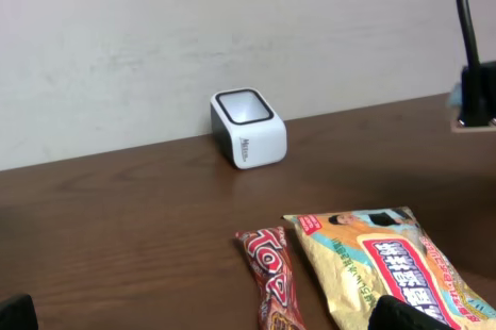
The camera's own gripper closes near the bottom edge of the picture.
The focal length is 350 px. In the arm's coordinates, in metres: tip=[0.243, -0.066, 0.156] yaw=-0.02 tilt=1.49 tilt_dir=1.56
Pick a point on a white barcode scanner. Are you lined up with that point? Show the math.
White barcode scanner: at (248, 127)
Spot straight below the gripper: below the image
Error right in the image ~ 0.062 m
Error up in the image ~ 0.415 m
Image right, in the arm's axes = (cos(yaw), sin(yaw)) = (cos(-0.02), sin(-0.02)) = (1.000, -0.020)
Image up, in the arm's axes = (-sin(yaw), cos(yaw)) = (0.020, 1.000)
Move = error right * image right + error up * image up = 0.062 * (1.000, -0.020) + 0.415 * (0.020, 1.000) = (0.070, 0.414) m
Goal = tip + move = (0.243, -0.066) + (0.070, 0.414) = (0.313, 0.348) m
Distance to move = sqrt(0.070**2 + 0.414**2) = 0.420 m
Lined up (within 0.02 m)? 0.420 >= 0.02, so no
